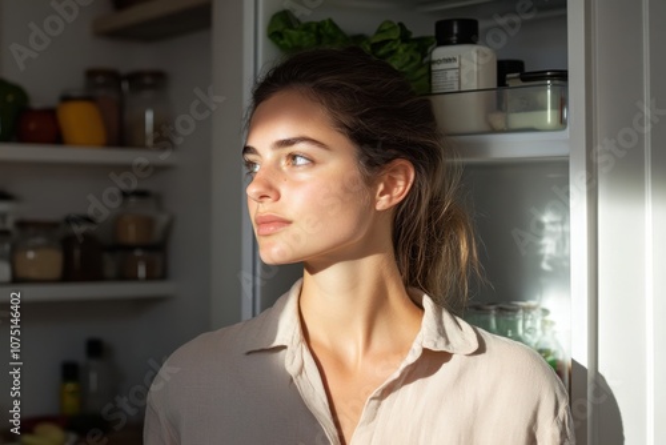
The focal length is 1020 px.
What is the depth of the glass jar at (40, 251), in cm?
216.4
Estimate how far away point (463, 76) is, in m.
1.454
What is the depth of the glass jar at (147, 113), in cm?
237.3
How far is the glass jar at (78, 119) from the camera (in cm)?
224.0
